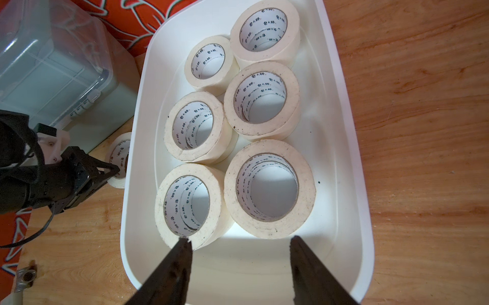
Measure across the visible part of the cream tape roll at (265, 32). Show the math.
Physical size ≈ 11.8 cm
Opposite edges: (230, 35), (299, 32)
Size in the image = √((299 - 230)² + (35 - 32)²) = 69 px
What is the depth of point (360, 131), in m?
0.27
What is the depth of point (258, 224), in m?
0.21
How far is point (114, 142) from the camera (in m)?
0.42
